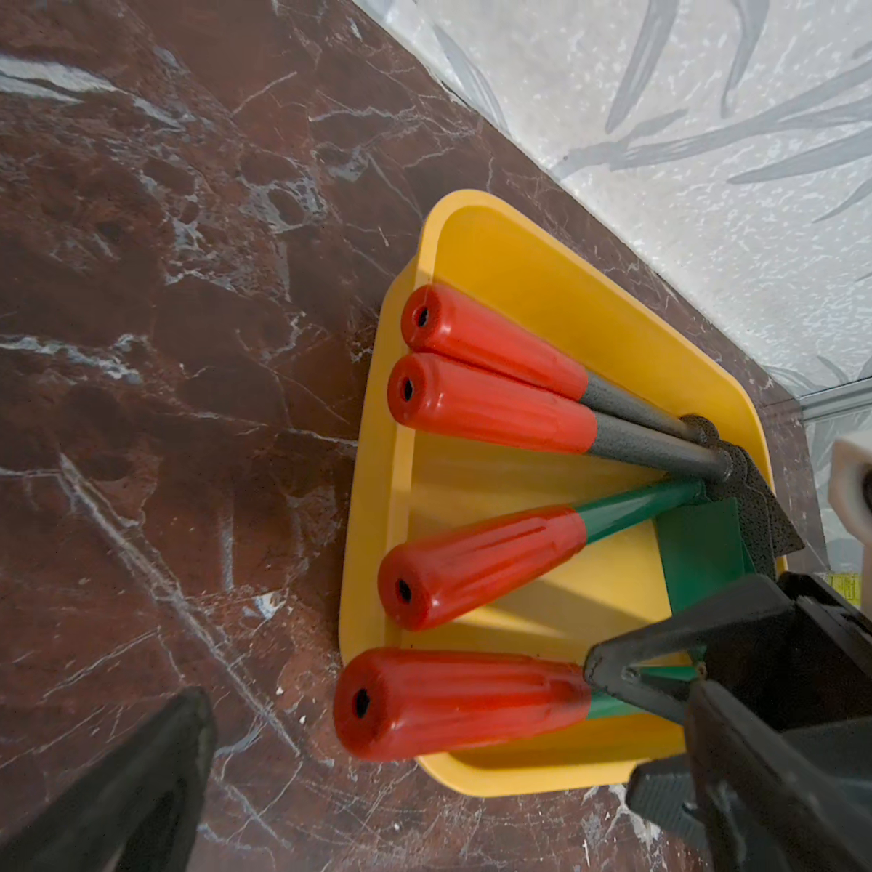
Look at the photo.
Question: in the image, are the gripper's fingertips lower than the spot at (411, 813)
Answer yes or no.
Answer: no

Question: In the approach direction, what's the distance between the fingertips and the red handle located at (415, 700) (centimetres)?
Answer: about 2.2 cm

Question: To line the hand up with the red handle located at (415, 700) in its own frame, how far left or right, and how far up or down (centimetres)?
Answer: left 0.9 cm, down 2.8 cm

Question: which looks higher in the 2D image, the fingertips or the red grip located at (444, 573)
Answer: the red grip located at (444, 573)

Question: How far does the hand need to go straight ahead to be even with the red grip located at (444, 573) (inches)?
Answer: about 2.0 in

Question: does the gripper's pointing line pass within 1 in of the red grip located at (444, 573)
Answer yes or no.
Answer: yes

